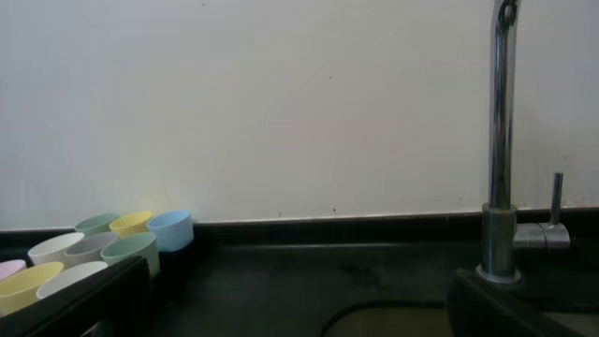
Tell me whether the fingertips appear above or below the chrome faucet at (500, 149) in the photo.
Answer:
below
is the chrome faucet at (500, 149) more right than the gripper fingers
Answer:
yep
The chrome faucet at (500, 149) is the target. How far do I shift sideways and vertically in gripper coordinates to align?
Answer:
22.9 cm to the right and 6.8 cm down
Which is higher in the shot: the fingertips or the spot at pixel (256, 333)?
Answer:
the fingertips
